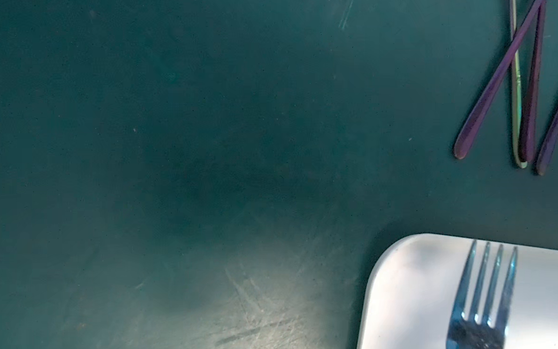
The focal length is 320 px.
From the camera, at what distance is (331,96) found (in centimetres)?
17.2

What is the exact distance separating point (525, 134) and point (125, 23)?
0.760 feet

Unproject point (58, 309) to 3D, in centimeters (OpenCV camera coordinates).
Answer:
(-9.7, 5.7, 15.4)

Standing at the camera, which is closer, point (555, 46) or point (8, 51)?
point (8, 51)

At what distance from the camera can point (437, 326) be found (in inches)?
7.27

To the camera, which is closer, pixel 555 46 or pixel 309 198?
pixel 309 198

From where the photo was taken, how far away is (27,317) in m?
0.152

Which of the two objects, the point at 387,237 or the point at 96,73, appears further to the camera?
the point at 387,237

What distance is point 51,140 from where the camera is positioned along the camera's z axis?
153 mm

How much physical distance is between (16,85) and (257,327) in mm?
144

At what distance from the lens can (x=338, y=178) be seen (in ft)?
0.570

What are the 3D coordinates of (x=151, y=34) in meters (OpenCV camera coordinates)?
(-0.054, -0.056, 0.158)

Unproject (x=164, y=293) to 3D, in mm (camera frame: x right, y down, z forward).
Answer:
(-54, 55, 161)

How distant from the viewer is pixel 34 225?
0.152m

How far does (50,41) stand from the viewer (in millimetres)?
152

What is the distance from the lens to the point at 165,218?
0.160m

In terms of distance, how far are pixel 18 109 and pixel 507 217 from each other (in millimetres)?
271

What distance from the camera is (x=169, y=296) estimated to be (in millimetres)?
161

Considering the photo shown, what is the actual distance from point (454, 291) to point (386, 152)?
9.8 cm

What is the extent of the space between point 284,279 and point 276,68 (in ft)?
0.338
